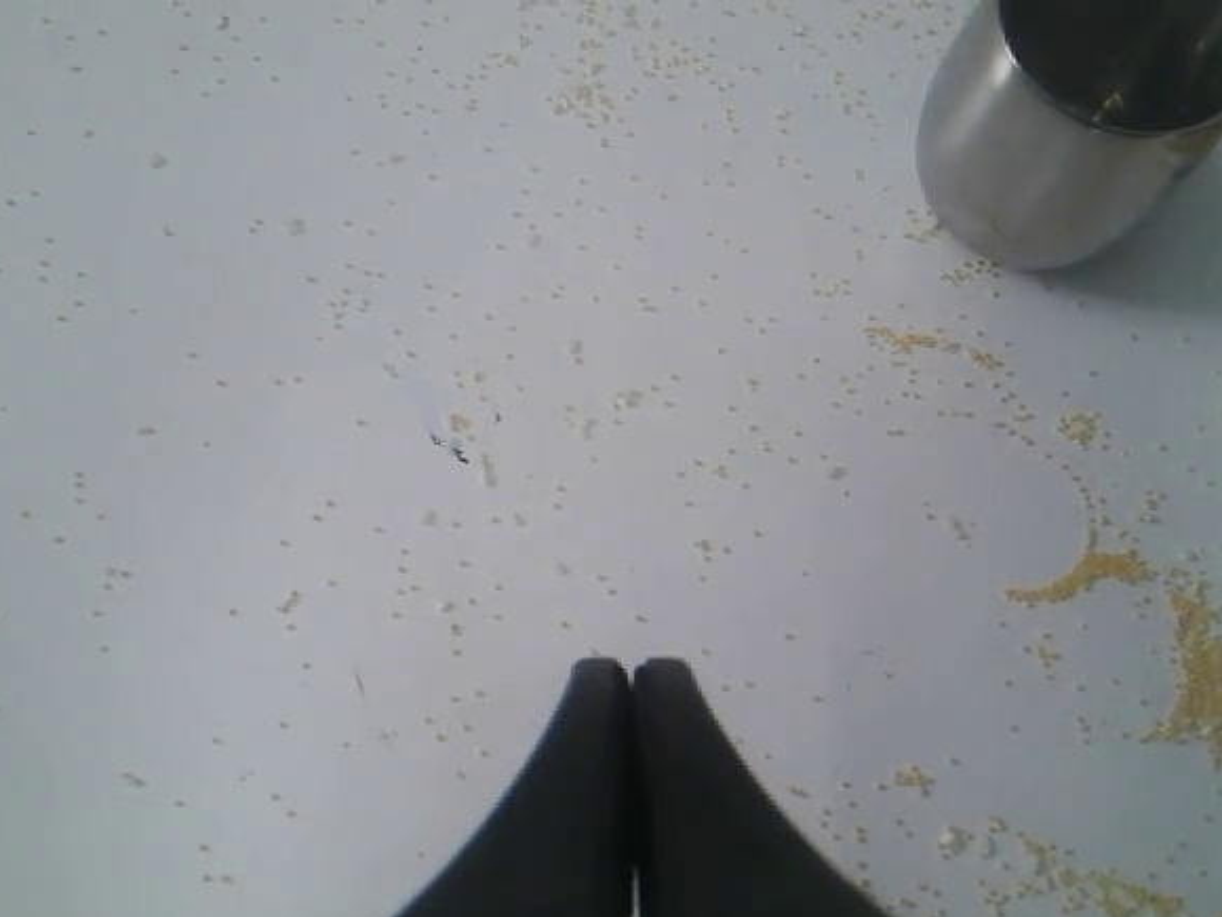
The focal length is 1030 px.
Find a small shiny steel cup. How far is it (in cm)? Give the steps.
Pixel: (1069, 110)
Edge pixels: (919, 134), (1220, 134)
Size in pixels = 1220 - 919 = 301 px
Physical size ≈ 7.7 cm
Distance = focal length * physical size / size in pixels = 1030 * 7.7 / 301 = 26.3 cm
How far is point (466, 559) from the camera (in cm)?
28.5
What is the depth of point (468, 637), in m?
0.278
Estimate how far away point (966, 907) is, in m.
0.260
